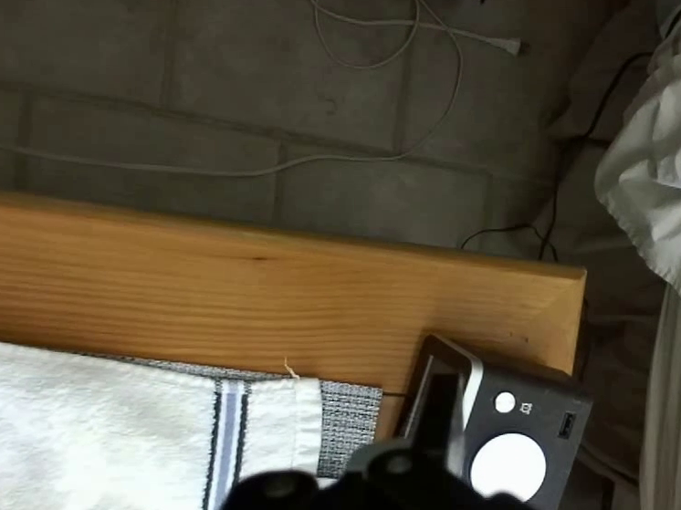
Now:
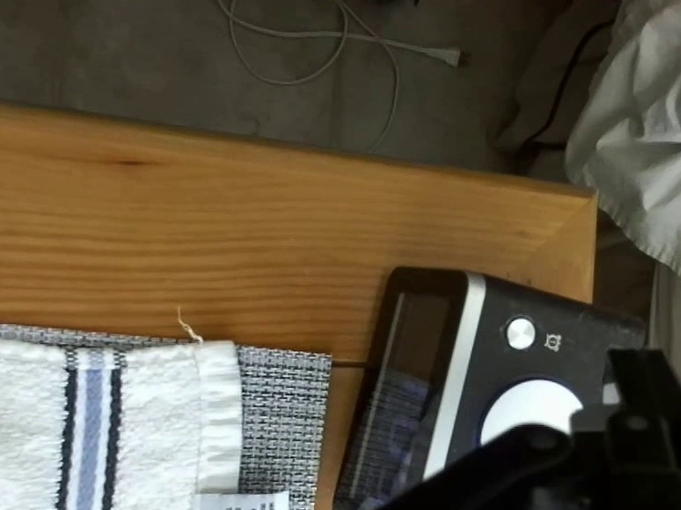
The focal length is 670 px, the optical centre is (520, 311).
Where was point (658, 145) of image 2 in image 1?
[669, 188]
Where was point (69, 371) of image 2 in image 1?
[217, 394]
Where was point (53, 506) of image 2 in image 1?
[205, 477]
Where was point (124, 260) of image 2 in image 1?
[252, 322]
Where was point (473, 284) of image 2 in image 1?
[474, 366]
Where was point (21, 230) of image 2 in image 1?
[190, 303]
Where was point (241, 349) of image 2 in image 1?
[323, 383]
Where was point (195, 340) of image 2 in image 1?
[294, 377]
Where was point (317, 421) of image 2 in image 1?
[370, 431]
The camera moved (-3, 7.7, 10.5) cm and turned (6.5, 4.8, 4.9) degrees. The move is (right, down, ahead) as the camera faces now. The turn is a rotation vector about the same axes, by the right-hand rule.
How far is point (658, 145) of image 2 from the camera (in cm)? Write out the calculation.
Same point in image 1: (669, 188)
Lens distortion: small
Without the rotation = (669, 188) rotated by (-6.5, -4.8, -4.9) degrees = (602, 257)
Disparity in y = 257 − 145 = 112 px
Pixels from centre = 257 − 311 = -54 px
Depth = (focal length × move down − pixels from centre × move ahead) ÷ disparity = (670 × 7.7 − (-54) × 10.5) ÷ 112 = (5159 − (-567)) ÷ 112 = 5726 ÷ 112 = 51.1 cm
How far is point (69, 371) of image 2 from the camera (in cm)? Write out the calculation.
Same point in image 1: (217, 394)
Lens distortion: small
Without the rotation = (217, 394) rotated by (-6.5, -4.8, -4.9) degrees = (151, 508)
Disparity in y = 508 − 371 = 137 px
Pixels from centre = 508 − 311 = 197 px
Depth = (focal length × move down − pixels from centre × move ahead) ÷ disparity = (670 × 7.7 − 197 × 10.5) ÷ 137 = (5159 − 2068.5) ÷ 137 = 3090.5 ÷ 137 = 22.6 cm
